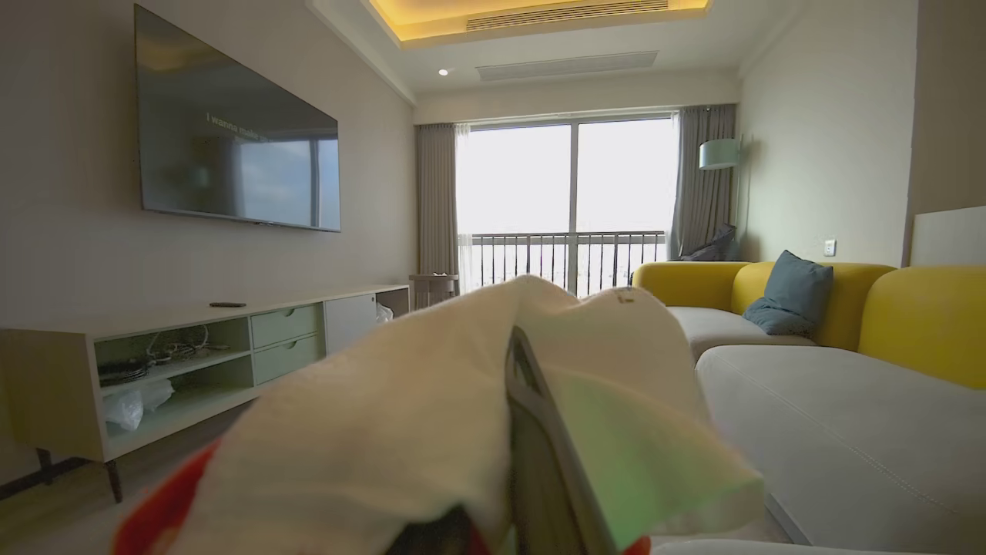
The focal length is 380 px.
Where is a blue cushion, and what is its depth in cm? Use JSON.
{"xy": [786, 311], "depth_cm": 161.0}
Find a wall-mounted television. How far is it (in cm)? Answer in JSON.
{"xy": [237, 141], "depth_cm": 175.3}
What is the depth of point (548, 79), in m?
3.450
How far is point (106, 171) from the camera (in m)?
1.297
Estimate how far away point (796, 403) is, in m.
0.905
